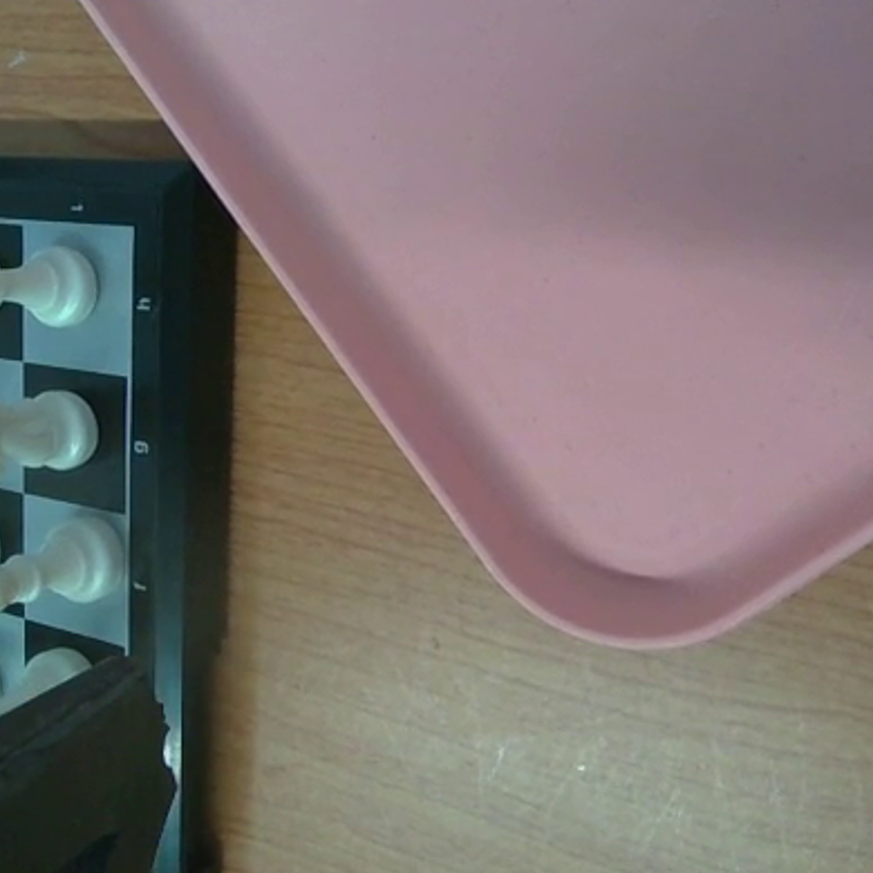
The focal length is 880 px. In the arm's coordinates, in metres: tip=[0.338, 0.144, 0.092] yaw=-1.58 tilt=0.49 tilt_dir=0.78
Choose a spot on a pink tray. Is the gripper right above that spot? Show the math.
Pink tray: at (712, 211)
Where the gripper would land: (678, 547)
Error right in the image ~ 0.004 m
Error up in the image ~ 0.063 m
Image right, in the arm's axes = (cos(yaw), sin(yaw)) = (cos(-1.58), sin(-1.58)) = (-0.009, -1.000)
Image up, in the arm's axes = (-sin(yaw), cos(yaw)) = (1.000, -0.009)
Move = error right * image right + error up * image up = 0.004 * (-0.009, -1.000) + 0.063 * (1.000, -0.009) = (0.063, -0.005) m
Target = tip + move = (0.338, 0.144) + (0.063, -0.005) = (0.401, 0.139) m
Distance to move = sqrt(0.063**2 + (-0.005)**2) = 0.063 m
Lined up (within 0.02 m)? 0.063 >= 0.02, so no
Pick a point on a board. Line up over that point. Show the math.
Board: at (151, 363)
Where the gripper would land: (678, 547)
Error right in the image ~ -0.113 m
Error up in the image ~ 0.033 m
Image right, in the arm's axes = (cos(yaw), sin(yaw)) = (cos(-1.58), sin(-1.58)) = (-0.009, -1.000)
Image up, in the arm's axes = (-sin(yaw), cos(yaw)) = (1.000, -0.009)
Move = error right * image right + error up * image up = -0.113 * (-0.009, -1.000) + 0.033 * (1.000, -0.009) = (0.034, 0.113) m
Target = tip + move = (0.338, 0.144) + (0.034, 0.113) = (0.372, 0.257) m
Distance to move = sqrt(0.034**2 + 0.113**2) = 0.118 m
Lined up already (within 0.02 m)? 0.118 >= 0.02, so no
